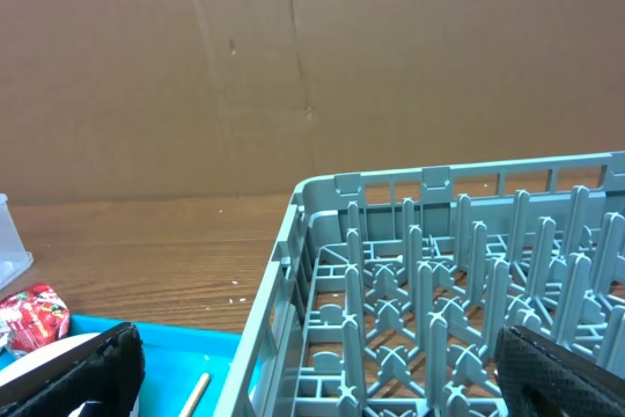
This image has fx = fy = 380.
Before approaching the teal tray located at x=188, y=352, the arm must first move 12 cm to the left and 19 cm down.
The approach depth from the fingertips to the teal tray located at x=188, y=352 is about 18 cm.
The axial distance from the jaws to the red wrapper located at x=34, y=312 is 23 cm.
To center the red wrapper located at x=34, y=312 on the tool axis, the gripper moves 29 cm to the left and 18 cm down.
